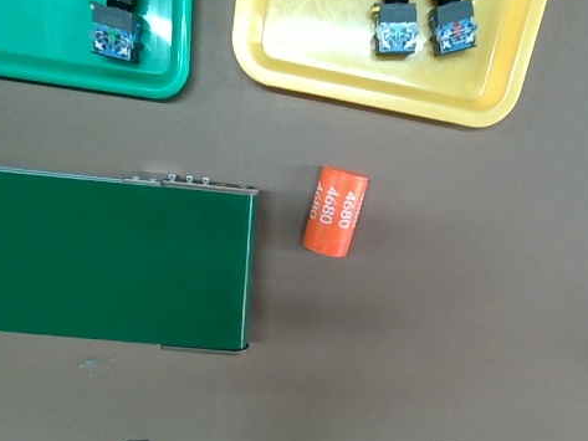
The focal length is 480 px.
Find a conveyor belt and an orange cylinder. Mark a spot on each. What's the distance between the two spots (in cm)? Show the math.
Conveyor belt: pixel (91, 256), depth: about 42.7 cm
Orange cylinder: pixel (336, 213), depth: about 45.9 cm
Offset in the image plane: about 22.3 cm
Depth offset = 45.9 - 42.7 = 3.2 cm
Straight-line distance = sqrt(offset in the image plane^2 + depth offset^2) = sqrt(22.3^2 + 3.2^2) = 22.5 cm
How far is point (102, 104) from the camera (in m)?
0.453
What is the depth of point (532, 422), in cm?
59.3
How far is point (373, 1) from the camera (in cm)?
43.6
